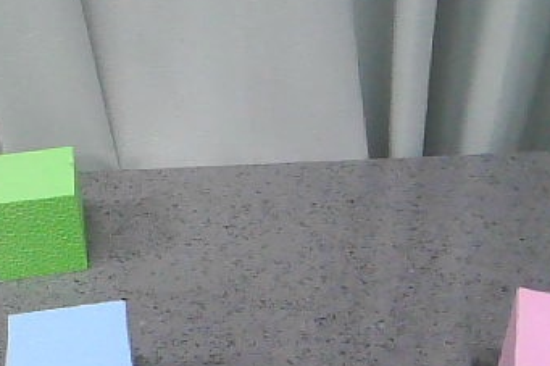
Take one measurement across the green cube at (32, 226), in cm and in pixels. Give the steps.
True size ≈ 8.3 cm
Endpoints: (22, 151), (39, 274)
Size in the image = √((39 - 22)² + (274 - 151)²) = 124 px
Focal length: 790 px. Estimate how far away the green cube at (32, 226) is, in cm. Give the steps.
Distance from the camera = focal length · true size / size in the image = 790 · 8.3 / 124 = 52.9 cm
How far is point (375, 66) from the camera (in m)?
0.596
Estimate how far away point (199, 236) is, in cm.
54.9
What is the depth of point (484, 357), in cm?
43.8
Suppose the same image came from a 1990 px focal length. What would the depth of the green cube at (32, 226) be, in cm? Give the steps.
Distance from the camera = focal length · true size / size in the image = 1990 · 8.3 / 124 = 133.2 cm
